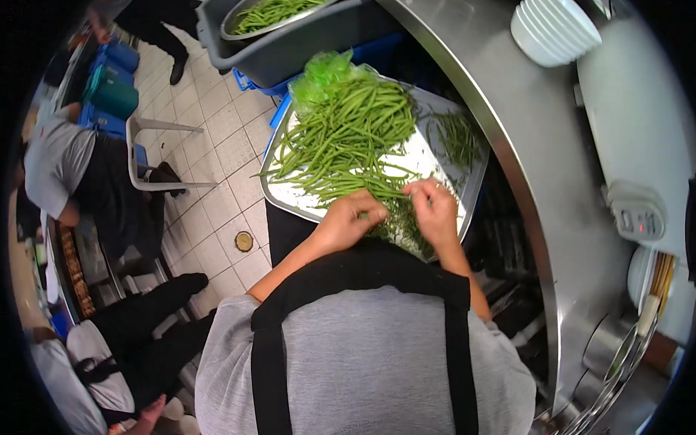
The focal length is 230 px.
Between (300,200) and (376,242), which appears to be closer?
(376,242)

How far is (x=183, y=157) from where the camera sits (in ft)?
3.472

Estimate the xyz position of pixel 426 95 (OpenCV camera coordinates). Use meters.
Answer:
(0.180, -0.287, 0.453)

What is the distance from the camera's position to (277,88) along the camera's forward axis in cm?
47.3

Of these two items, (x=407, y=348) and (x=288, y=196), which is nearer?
(x=407, y=348)

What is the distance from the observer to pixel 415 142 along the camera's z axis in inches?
18.01

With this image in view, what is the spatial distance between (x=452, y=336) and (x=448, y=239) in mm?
156

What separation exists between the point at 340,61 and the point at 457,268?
0.484 m

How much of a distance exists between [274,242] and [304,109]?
330mm

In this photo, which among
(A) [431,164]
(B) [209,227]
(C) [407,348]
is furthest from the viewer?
(B) [209,227]

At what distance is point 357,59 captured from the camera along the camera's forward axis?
1.619ft

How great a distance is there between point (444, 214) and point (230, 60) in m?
0.436

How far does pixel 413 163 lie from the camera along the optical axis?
0.461 metres

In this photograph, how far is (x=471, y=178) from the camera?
17.34 inches

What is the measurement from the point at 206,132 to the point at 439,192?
1.287 meters

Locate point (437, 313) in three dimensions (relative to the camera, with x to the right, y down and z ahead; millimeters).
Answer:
(95, 101, 212)

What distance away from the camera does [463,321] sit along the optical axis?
0.209 meters

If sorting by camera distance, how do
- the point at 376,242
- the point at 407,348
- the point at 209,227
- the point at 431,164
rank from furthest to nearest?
the point at 209,227 → the point at 431,164 → the point at 376,242 → the point at 407,348

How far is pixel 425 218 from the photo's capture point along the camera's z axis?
311mm

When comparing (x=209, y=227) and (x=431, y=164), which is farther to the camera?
(x=209, y=227)

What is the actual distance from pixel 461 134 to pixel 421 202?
24.5 centimetres

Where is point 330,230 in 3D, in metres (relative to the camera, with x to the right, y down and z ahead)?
(-0.025, 0.018, 0.322)

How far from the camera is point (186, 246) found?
3.512ft
